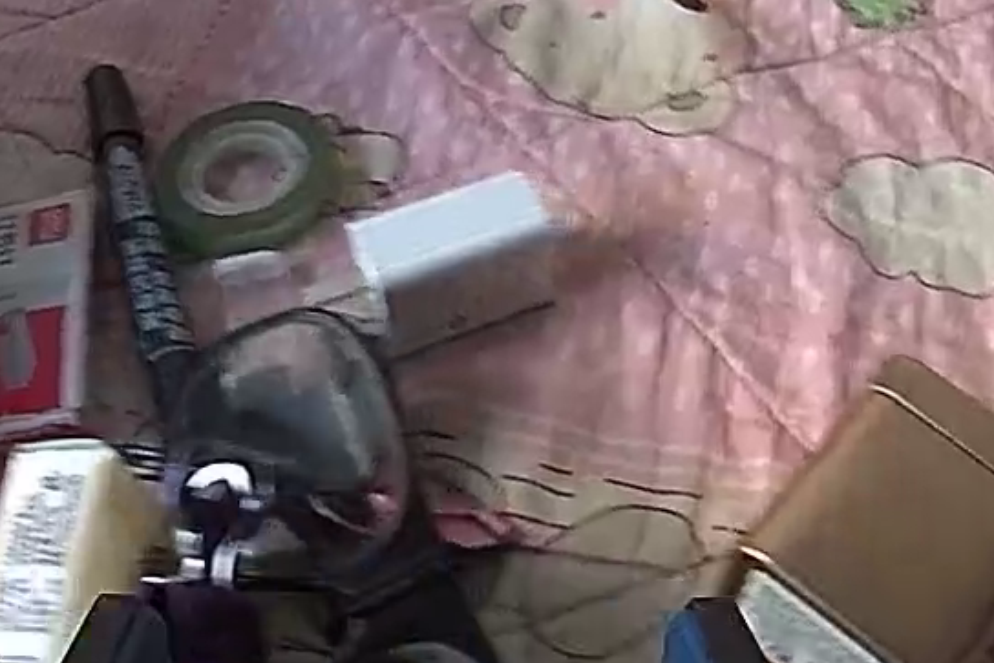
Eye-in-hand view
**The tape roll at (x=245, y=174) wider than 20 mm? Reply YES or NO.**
YES

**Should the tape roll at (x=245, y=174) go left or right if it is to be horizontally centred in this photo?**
right

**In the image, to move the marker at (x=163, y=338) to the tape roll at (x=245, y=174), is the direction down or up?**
up

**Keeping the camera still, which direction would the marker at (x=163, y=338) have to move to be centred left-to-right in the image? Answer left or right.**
right

